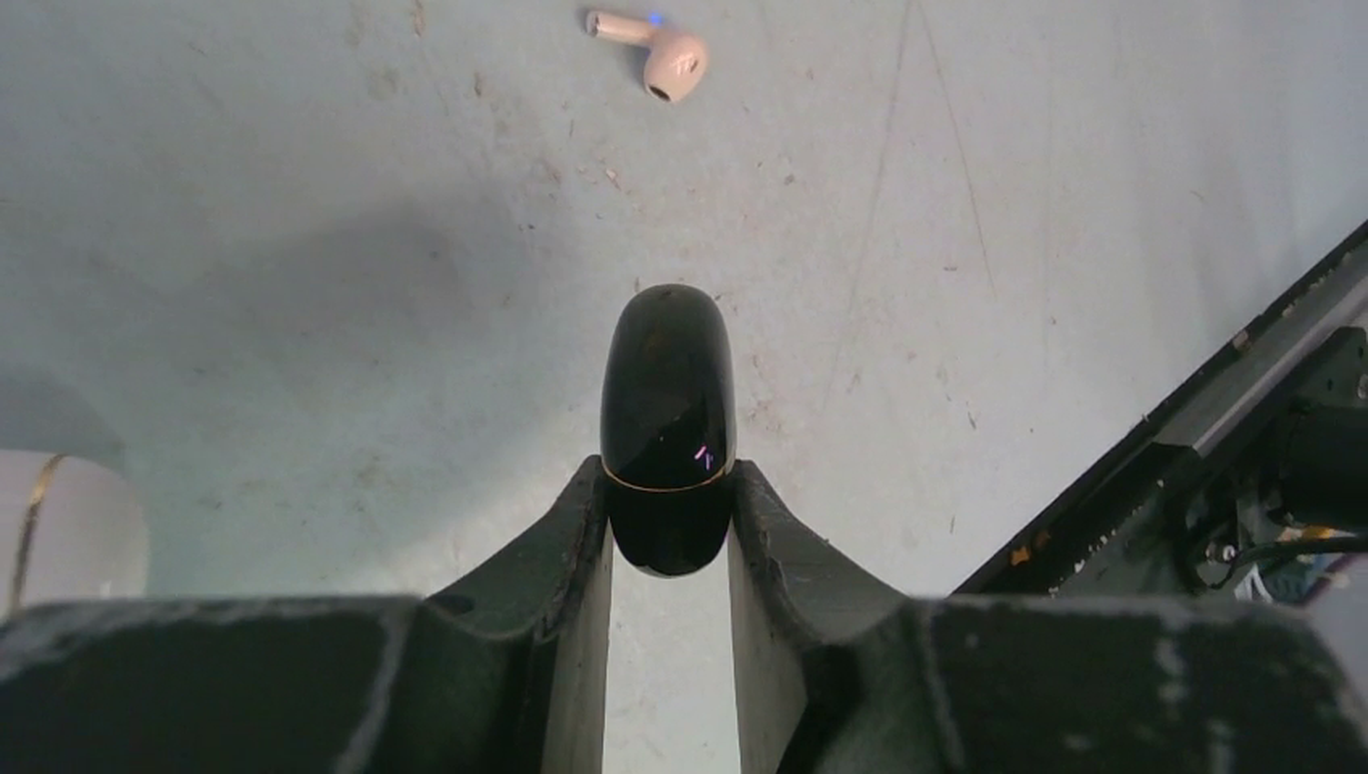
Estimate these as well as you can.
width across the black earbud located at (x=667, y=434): 23 mm.
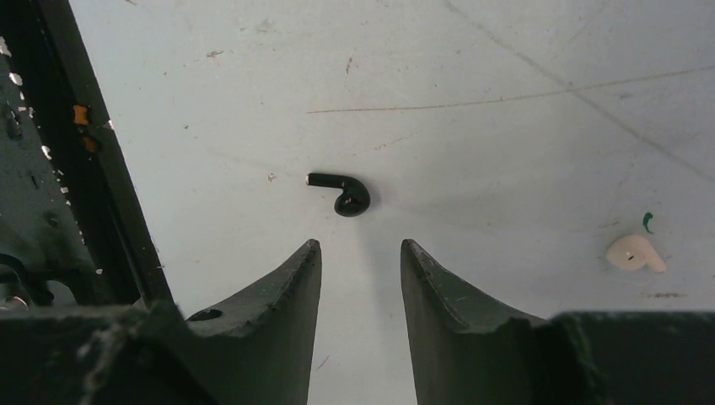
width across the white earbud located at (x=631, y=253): 17 mm.
